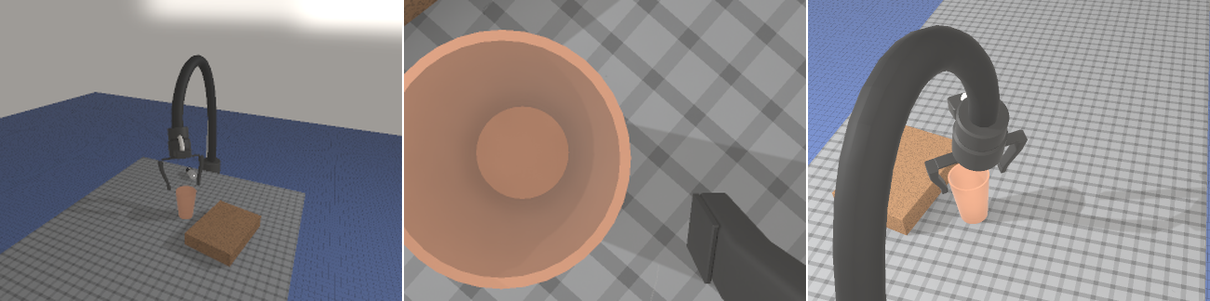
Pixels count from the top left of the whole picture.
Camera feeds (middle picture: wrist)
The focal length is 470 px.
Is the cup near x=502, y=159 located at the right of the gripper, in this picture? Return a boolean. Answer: False
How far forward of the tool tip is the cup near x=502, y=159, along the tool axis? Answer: 3.9 in or so.
